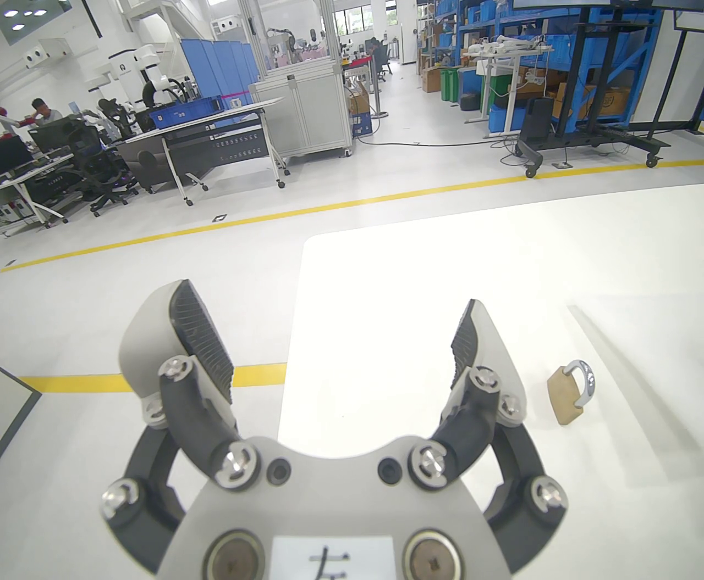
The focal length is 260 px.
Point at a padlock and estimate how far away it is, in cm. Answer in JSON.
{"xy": [569, 392], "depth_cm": 22.4}
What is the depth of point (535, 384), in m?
0.264
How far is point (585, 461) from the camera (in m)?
0.211
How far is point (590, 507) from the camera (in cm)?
18.8
